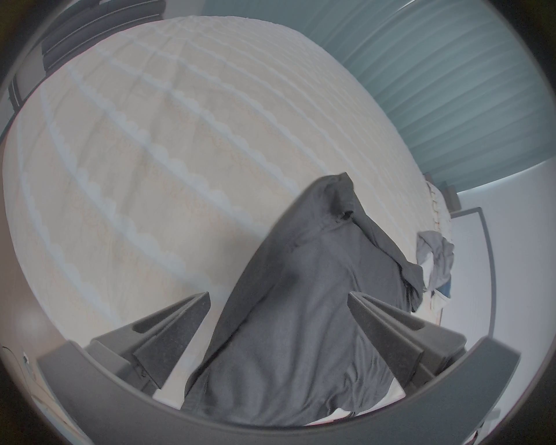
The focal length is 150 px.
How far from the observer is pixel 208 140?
0.150 meters

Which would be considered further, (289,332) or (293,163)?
(293,163)

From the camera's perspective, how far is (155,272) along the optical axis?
105mm

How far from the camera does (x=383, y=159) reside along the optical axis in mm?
397

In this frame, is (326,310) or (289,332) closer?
(289,332)

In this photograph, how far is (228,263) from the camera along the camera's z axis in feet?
0.452

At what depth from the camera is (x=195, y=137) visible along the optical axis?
0.143 m

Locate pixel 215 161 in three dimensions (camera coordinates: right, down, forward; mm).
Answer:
(-67, -66, 151)

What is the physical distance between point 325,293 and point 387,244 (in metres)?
0.204

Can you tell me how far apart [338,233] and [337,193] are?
5.9 centimetres

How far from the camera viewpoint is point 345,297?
19.4cm

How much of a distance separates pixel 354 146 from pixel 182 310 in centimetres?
40.1

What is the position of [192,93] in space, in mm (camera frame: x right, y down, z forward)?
(-114, -173, 147)

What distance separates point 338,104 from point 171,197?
46.1 centimetres

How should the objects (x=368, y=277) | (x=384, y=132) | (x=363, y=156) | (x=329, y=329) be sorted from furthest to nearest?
1. (x=384, y=132)
2. (x=363, y=156)
3. (x=368, y=277)
4. (x=329, y=329)

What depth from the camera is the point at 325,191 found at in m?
0.206

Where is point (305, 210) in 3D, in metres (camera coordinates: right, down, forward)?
(0.035, -0.015, 0.186)

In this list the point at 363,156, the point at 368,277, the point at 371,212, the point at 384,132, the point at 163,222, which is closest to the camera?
the point at 163,222

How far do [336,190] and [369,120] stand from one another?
50.3 centimetres

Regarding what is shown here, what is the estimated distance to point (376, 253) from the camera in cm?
25.3

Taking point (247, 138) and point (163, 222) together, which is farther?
point (247, 138)

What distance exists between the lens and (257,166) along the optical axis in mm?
174

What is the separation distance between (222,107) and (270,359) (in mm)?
312
